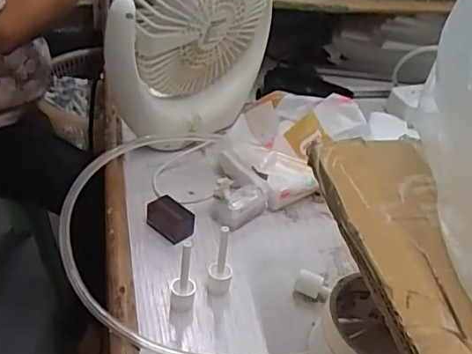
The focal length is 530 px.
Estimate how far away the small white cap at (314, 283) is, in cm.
43.0
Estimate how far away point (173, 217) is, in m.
0.465
